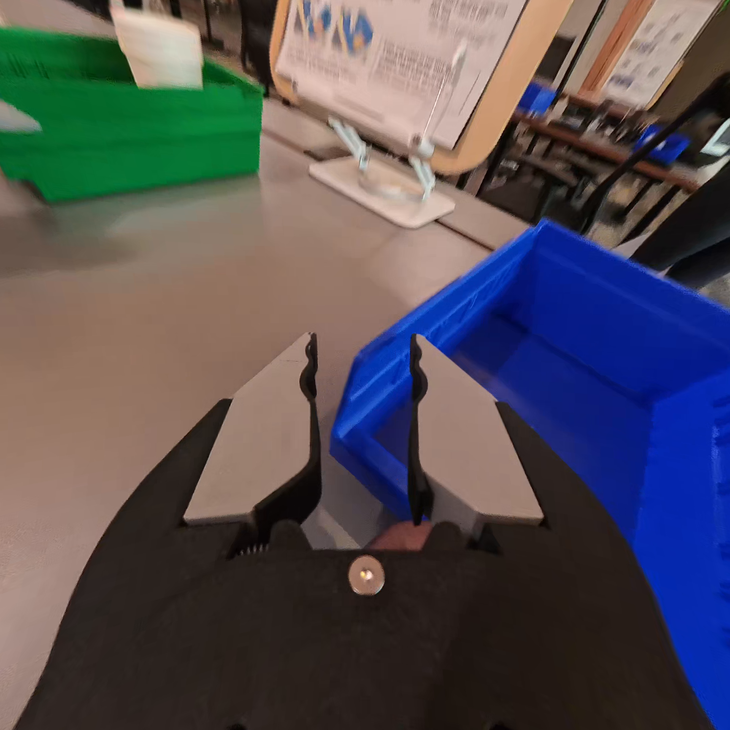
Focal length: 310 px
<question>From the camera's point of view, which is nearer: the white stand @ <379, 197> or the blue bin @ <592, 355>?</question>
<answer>blue bin</answer>
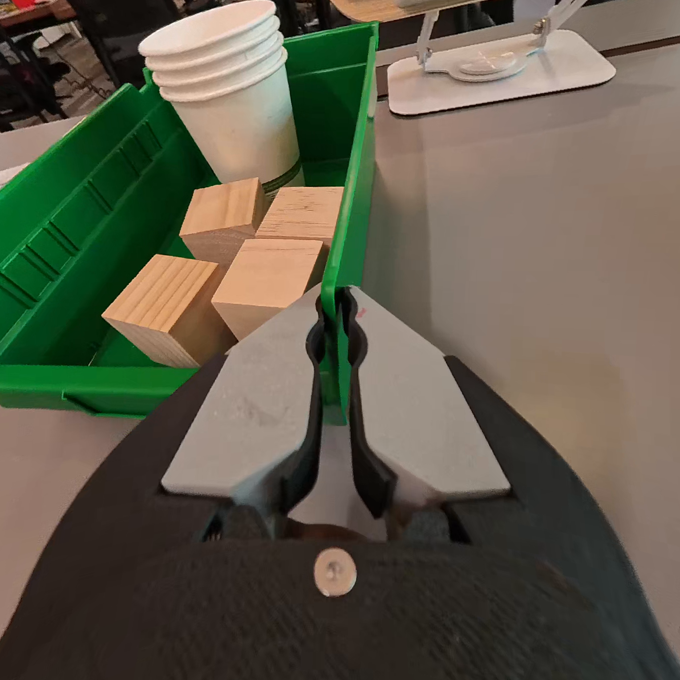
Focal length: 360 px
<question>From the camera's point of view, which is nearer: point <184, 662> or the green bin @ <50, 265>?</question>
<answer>point <184, 662></answer>
